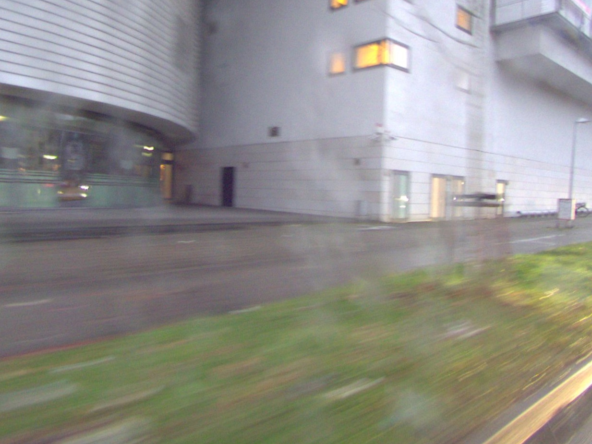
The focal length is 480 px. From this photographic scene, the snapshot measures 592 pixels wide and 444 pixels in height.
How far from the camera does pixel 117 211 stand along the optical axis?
1554 centimetres

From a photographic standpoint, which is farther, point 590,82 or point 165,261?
point 590,82

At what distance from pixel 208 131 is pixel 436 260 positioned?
21035 millimetres

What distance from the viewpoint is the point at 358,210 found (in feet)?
67.0

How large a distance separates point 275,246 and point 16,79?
25.9 feet

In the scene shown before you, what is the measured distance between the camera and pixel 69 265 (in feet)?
23.5

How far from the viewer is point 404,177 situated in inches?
834

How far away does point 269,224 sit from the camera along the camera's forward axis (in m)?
15.2

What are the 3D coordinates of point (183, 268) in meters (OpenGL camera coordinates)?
(-1.82, -0.73, -7.56)

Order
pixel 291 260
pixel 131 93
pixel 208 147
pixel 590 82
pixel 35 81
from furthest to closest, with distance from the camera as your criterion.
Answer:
pixel 590 82
pixel 208 147
pixel 131 93
pixel 35 81
pixel 291 260

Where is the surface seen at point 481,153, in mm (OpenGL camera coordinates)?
(9696, 3522, -26526)

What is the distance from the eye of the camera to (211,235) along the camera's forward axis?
11.9 m

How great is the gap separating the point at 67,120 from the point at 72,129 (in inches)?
25.7

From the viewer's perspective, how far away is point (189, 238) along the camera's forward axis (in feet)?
36.1

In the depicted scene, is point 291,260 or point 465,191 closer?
point 291,260

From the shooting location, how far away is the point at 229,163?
27.1 meters

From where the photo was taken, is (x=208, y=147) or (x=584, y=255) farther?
(x=208, y=147)

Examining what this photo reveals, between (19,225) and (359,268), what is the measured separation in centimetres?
786

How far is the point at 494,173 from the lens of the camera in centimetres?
2788

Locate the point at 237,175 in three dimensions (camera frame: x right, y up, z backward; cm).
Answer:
(-329, 249, -2657)

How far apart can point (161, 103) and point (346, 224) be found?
7.87m

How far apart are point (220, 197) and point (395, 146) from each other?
11327mm

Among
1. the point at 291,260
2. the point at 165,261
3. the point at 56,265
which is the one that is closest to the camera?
the point at 56,265
